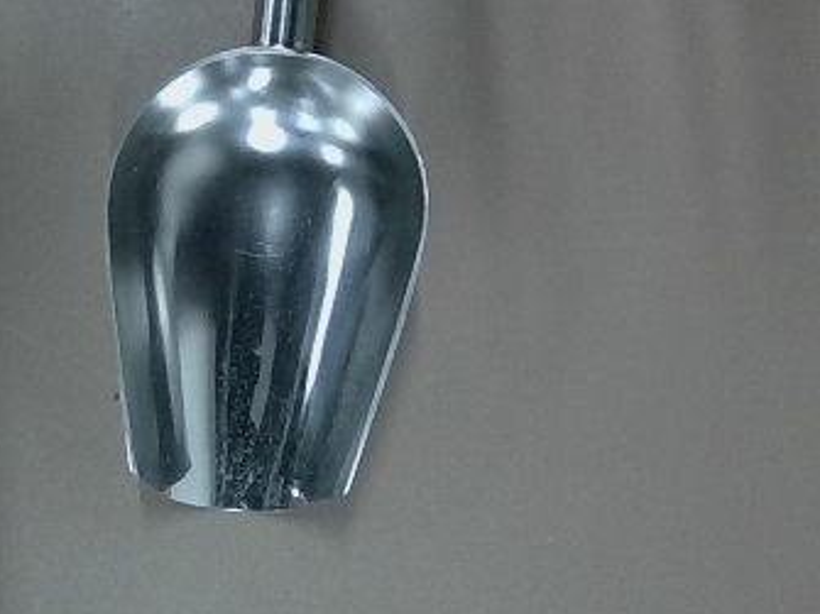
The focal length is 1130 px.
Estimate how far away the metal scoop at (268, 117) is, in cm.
33.6
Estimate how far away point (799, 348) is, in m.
0.39
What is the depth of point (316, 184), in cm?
33.9
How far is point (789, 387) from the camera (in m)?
0.39
